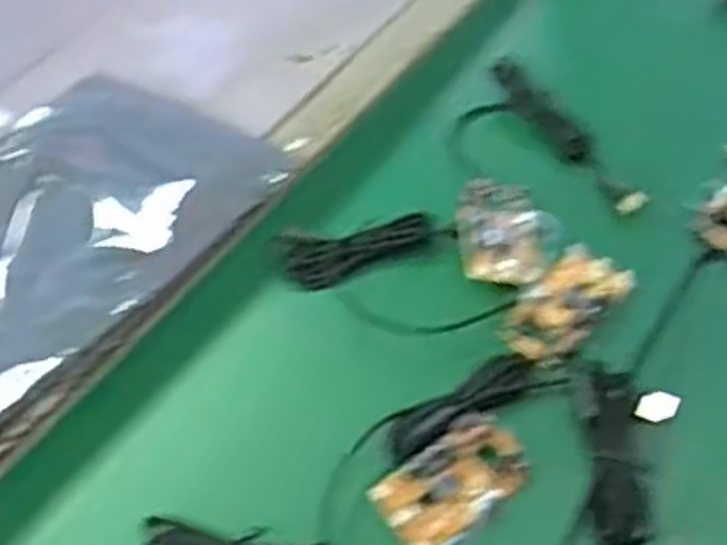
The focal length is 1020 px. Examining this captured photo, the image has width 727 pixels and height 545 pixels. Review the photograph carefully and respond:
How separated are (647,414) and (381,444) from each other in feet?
0.494

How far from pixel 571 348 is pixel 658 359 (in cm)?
5.2

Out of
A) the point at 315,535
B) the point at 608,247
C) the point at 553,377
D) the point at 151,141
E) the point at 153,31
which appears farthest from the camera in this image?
the point at 153,31

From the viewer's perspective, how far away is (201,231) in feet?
2.316

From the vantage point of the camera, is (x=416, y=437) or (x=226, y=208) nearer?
(x=416, y=437)

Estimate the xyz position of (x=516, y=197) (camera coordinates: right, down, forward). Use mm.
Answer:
(102, -50, 673)

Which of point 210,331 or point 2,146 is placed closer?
point 210,331

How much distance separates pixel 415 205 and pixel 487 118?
11.3 centimetres

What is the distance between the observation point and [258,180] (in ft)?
2.384

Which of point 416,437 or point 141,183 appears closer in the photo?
point 416,437

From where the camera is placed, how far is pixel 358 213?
0.690 metres

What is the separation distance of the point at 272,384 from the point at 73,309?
14.8 centimetres

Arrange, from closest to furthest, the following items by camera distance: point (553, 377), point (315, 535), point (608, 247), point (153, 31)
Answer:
point (315, 535) < point (553, 377) < point (608, 247) < point (153, 31)

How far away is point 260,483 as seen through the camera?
57.7cm

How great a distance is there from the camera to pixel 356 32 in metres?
0.845

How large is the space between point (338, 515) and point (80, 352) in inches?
8.23

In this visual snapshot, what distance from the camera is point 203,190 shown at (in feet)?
2.371

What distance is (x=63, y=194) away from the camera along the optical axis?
716 millimetres

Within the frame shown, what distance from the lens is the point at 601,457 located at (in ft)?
1.782

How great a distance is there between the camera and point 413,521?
0.542 meters

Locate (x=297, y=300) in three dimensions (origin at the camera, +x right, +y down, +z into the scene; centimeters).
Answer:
(-4.2, 1.8, 65.6)

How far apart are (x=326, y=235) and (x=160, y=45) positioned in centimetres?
30.5

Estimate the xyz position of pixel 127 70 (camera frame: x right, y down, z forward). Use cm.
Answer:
(-19.9, -17.1, 86.0)
